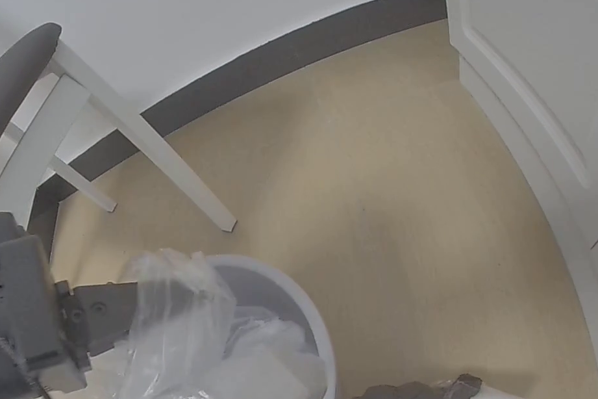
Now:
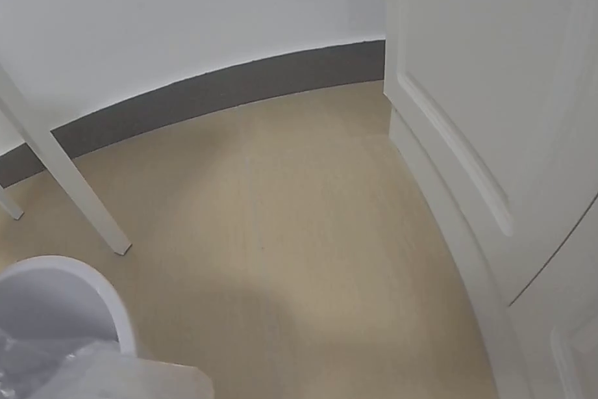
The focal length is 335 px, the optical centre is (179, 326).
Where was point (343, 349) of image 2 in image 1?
[451, 296]
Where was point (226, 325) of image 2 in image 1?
[344, 285]
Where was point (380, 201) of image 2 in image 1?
[464, 150]
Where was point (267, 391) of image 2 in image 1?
[390, 340]
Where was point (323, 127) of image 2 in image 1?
[395, 79]
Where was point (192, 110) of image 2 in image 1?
[261, 78]
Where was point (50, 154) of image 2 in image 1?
[163, 154]
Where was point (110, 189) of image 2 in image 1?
[200, 169]
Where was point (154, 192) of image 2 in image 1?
[246, 166]
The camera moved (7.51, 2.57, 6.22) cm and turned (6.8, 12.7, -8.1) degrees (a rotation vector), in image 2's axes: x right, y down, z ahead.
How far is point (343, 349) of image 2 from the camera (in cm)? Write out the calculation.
Same point in image 1: (451, 296)
Lens distortion: too large to triangulate
Depth ≈ 37.9 cm
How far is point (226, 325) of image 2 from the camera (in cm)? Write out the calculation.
Same point in image 1: (344, 285)
Lens distortion: too large to triangulate
Depth ≈ 44.5 cm
